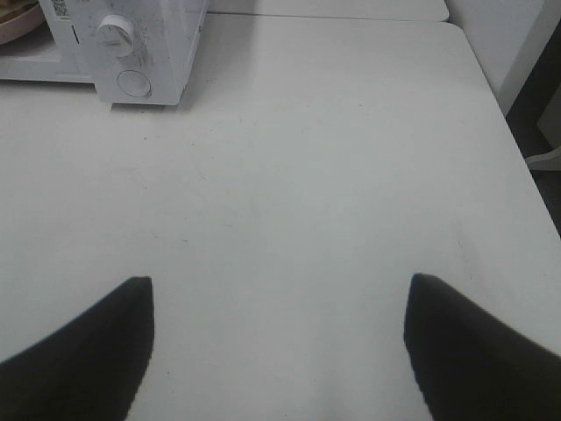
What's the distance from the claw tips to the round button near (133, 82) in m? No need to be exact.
0.44

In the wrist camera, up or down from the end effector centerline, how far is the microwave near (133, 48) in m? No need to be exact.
0.05 up

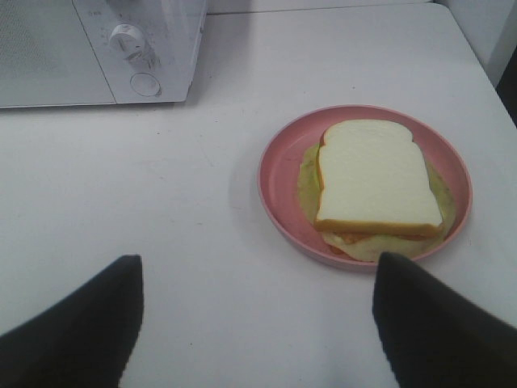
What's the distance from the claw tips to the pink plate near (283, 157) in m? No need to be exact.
0.35

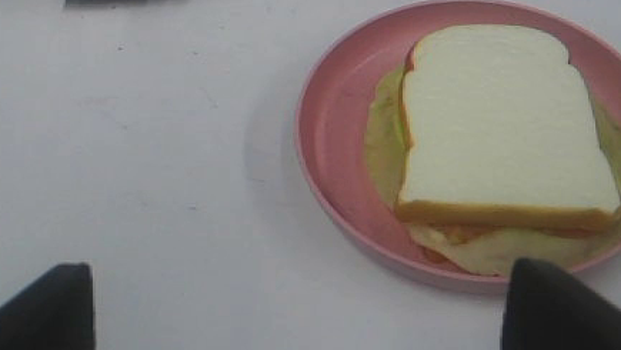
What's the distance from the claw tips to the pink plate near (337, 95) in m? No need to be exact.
0.35

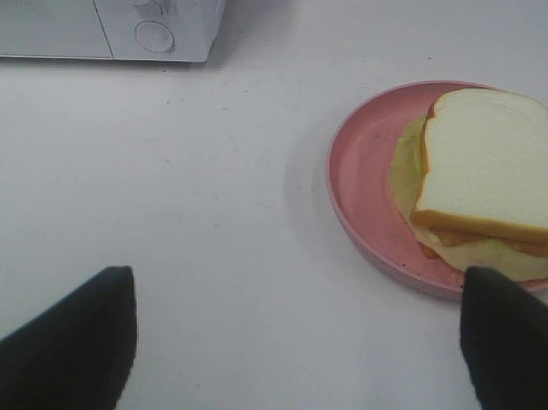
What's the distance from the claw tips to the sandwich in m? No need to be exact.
0.29

